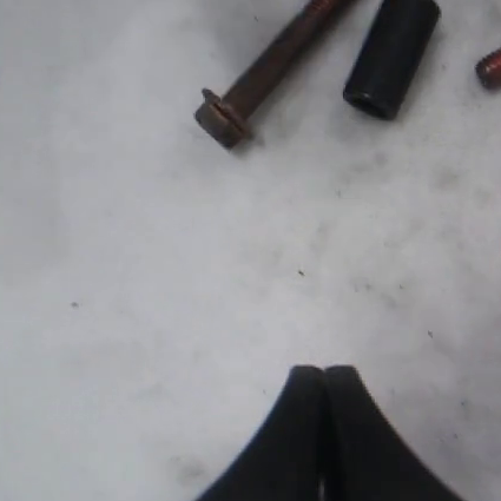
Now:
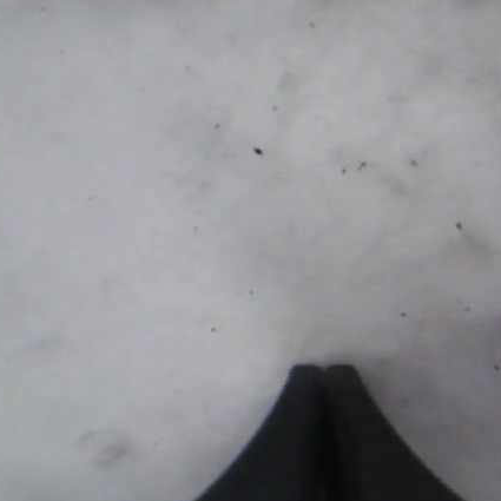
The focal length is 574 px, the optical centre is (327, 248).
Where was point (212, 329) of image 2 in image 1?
[263, 386]
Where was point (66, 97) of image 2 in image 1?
[188, 233]
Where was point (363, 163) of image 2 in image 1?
[367, 284]
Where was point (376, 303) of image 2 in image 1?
[371, 377]
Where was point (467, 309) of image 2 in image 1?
[431, 385]
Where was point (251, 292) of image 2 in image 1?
[290, 363]
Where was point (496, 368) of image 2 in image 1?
[450, 428]
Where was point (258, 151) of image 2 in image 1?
[302, 273]
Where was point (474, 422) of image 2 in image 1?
[434, 465]
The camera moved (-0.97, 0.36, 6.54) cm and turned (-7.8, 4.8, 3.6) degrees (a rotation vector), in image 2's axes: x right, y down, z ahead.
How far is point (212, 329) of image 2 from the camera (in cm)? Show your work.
Match in image 1: (263, 386)
Lens distortion: small
With the camera's turn undone = (263, 386) rotated by (7.8, -4.8, -3.6) degrees = (222, 312)
Parallax in y = 312 - 329 = -17 px
Pixels from centre = 312 - 248 = 64 px
Depth = (focal length * move down - pixels from centre * move ahead) / parallax = (574 * 0.36 - 64 * 6.54) / (-17) = (206.64 - 418.56) / (-17) = -211.92 / (-17) = 12.5 cm
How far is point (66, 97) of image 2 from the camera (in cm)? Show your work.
Match in image 1: (188, 233)
Lens distortion: small
With the camera's turn undone = (188, 233) rotated by (7.8, -4.8, -3.6) degrees = (131, 163)
Parallax in y = 163 - 97 = 66 px
Pixels from centre = 163 - 248 = -85 px
Depth = (focal length * move down - pixels from centre * move ahead) / parallax = (574 * 0.36 - (-85) * 6.54) / 66 = (206.64 - (-555.9)) / 66 = 762.54 / 66 = 11.6 cm
